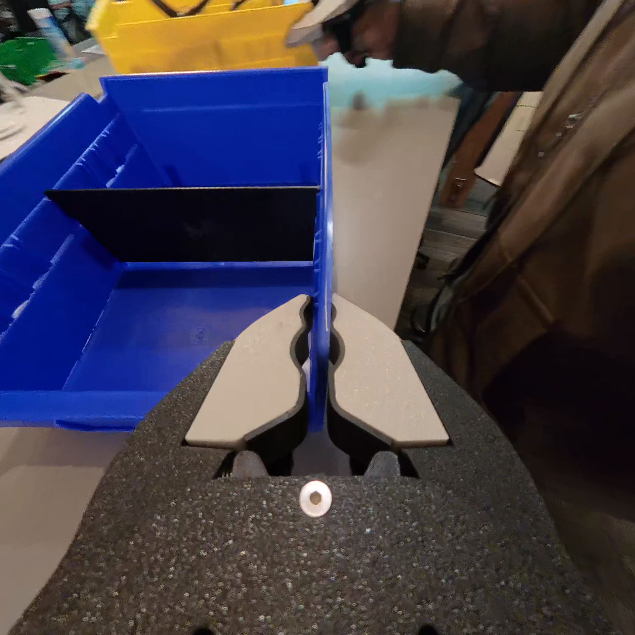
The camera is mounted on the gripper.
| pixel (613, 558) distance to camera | 285 mm |
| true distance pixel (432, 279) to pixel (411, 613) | 1334 mm |
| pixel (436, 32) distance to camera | 364 mm |
